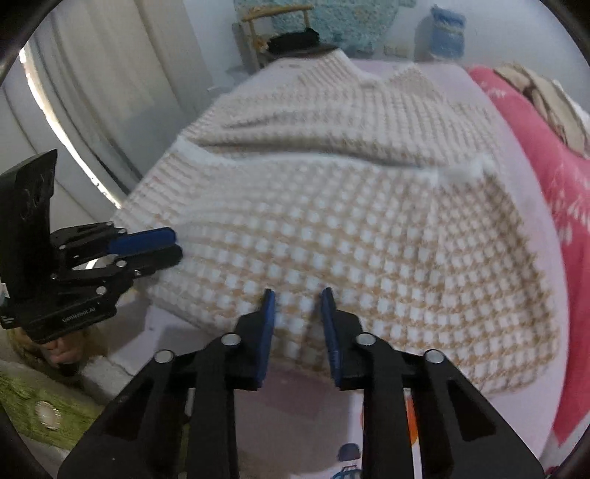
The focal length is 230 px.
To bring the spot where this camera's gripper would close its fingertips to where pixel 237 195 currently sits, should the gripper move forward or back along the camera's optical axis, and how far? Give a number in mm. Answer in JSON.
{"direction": "forward", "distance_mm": 43}

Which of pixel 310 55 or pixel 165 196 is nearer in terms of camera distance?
pixel 165 196

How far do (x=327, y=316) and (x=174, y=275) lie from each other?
4.80 inches

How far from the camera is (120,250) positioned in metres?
0.144

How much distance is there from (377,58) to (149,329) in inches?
74.52

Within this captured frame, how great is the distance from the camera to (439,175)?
0.500 feet

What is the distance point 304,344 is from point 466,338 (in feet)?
0.332

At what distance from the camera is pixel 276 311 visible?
0.389 ft

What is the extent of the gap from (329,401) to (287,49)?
4.438ft

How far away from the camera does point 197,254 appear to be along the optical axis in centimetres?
15.2

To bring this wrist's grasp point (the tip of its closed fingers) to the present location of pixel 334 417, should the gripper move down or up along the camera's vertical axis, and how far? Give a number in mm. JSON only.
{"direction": "down", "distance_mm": 71}

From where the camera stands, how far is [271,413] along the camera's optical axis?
0.115 meters

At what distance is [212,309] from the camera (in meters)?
0.129

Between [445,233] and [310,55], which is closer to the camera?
[445,233]

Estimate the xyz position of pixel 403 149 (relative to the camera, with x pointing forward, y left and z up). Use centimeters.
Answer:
(16.1, -8.4, 7.6)

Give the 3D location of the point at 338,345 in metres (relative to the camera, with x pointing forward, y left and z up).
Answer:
(0.075, -0.013, -0.038)

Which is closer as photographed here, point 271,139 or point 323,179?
point 323,179

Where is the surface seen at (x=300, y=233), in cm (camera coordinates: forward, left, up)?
(13.6, 0.0, 0.5)

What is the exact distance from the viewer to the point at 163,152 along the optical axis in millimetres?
1129

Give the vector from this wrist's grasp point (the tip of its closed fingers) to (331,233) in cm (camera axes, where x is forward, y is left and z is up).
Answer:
(0.8, -1.7, 4.2)

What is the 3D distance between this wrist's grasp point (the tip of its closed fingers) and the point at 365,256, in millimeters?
47

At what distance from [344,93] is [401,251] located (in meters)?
0.225

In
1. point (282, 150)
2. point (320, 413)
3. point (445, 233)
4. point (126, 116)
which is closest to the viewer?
point (320, 413)

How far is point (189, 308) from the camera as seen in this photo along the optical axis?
0.136m

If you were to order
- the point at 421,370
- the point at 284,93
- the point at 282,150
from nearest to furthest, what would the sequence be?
the point at 421,370 → the point at 282,150 → the point at 284,93

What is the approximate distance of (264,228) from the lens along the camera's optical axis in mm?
139

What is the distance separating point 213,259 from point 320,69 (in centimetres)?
37.1
